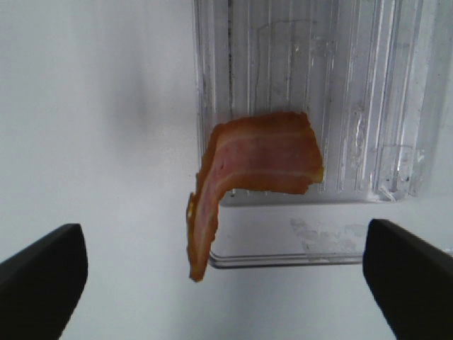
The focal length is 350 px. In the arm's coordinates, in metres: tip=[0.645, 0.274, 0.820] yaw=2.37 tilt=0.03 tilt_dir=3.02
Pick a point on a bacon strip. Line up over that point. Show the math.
Bacon strip: at (270, 152)
Where the gripper would land: (219, 172)
Offset right in the image ≈ 0.030 m
Offset up in the image ≈ 0.004 m
Image right, in the arm's axes = (cos(yaw), sin(yaw)) = (cos(2.37), sin(2.37)) = (-0.717, 0.697)
Image up, in the arm's axes = (-sin(yaw), cos(yaw)) = (-0.697, -0.717)
Move = offset right × image right + offset up × image up = 0.030 × (-0.717, 0.697) + 0.004 × (-0.697, -0.717) = (-0.024, 0.018) m
New position = tip + move = (0.645, 0.274) + (-0.024, 0.018) = (0.621, 0.292) m
Distance to move = √((-0.024)² + 0.018²) = 0.030 m
Lined up to begin with (within 0.02 m)? 0.030 ≥ 0.02, so no
